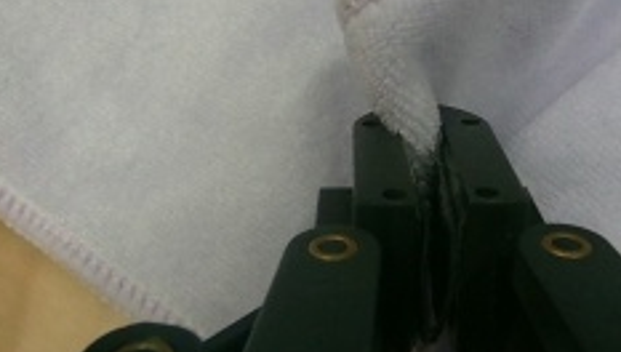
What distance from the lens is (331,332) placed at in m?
0.06

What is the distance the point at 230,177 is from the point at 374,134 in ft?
0.11

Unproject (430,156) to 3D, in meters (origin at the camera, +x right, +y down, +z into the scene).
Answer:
(0.021, -0.003, 0.099)

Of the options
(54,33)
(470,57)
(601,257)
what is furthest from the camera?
(54,33)

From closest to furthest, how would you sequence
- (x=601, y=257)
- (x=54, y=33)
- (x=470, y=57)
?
(x=601, y=257)
(x=470, y=57)
(x=54, y=33)

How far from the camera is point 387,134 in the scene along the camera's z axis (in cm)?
10.1

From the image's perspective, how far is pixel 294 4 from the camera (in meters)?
0.14

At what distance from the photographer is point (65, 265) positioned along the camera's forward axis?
0.393ft

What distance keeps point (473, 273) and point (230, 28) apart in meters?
0.08

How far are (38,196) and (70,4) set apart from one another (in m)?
0.05

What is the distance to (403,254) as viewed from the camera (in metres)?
0.08

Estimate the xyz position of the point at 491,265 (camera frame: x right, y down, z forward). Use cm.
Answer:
(2.5, 1.2, 7.8)

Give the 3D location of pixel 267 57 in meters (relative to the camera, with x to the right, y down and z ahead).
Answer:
(-0.009, -0.027, 0.131)

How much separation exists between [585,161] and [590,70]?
23 mm

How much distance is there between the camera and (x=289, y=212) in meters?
0.12

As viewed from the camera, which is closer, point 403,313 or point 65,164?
point 403,313

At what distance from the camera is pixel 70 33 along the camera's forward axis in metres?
0.14

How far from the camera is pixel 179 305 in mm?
107

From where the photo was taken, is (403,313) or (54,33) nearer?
(403,313)

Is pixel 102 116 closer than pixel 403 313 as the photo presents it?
No

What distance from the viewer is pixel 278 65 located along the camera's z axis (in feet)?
0.42

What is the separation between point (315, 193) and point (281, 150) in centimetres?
1.2

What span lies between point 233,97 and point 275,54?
14 mm
